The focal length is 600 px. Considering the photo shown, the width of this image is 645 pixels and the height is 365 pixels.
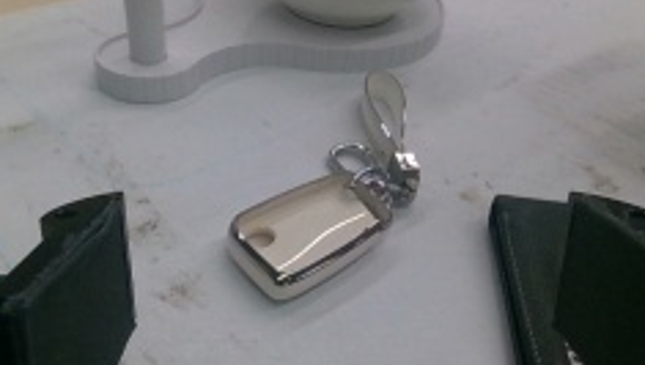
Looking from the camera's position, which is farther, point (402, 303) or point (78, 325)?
point (402, 303)

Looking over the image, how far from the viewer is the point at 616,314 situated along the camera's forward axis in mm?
91

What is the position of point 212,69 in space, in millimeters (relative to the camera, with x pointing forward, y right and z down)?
(348, -64, -65)

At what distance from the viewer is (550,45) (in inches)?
17.17

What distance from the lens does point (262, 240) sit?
0.767ft

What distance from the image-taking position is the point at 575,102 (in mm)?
374

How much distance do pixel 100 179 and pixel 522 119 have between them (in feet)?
0.771

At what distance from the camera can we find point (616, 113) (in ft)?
1.213

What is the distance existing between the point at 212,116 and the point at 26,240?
0.392ft

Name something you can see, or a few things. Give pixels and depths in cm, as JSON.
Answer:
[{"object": "wallet", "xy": [531, 333], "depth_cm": 21.4}, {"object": "fob", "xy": [306, 231], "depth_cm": 24.1}]

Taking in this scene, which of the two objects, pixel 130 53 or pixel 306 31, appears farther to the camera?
pixel 306 31

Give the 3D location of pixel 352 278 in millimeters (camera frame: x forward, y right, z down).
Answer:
(242, 12, 39)

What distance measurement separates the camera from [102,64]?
0.322m

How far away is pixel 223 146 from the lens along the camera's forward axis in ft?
0.987

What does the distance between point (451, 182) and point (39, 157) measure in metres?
0.200

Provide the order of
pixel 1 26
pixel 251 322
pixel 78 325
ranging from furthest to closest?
pixel 1 26 > pixel 251 322 > pixel 78 325

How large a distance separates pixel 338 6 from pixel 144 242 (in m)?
0.194

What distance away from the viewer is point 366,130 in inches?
12.60
